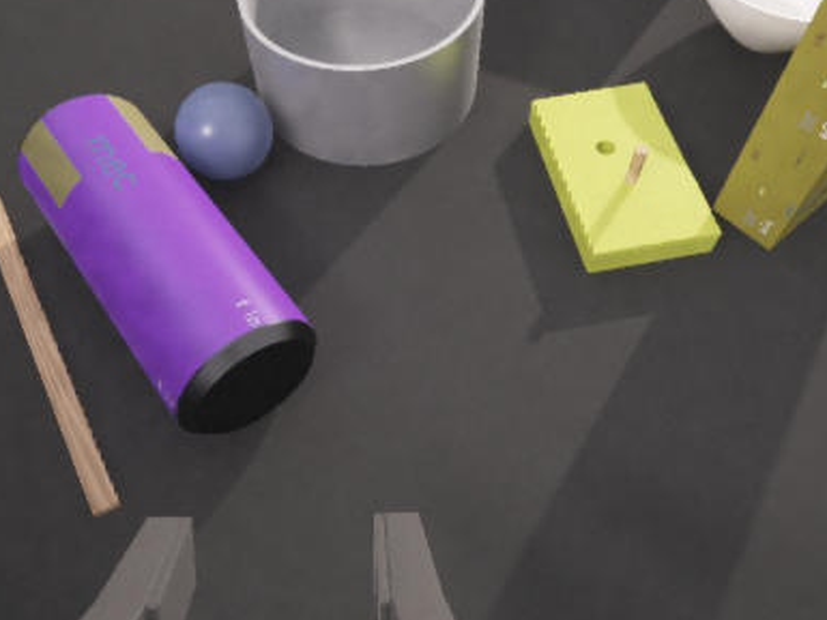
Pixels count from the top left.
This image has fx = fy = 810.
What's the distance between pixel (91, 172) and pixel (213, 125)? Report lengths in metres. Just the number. 0.05
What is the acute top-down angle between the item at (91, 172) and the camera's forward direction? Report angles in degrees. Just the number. 38
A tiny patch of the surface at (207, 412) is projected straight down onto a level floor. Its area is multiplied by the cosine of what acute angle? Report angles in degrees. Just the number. 89
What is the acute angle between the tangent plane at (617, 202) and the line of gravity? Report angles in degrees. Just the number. 90
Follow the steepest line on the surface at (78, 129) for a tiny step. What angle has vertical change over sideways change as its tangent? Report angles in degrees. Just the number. 1
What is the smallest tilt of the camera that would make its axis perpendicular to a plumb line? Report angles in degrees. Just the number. 60
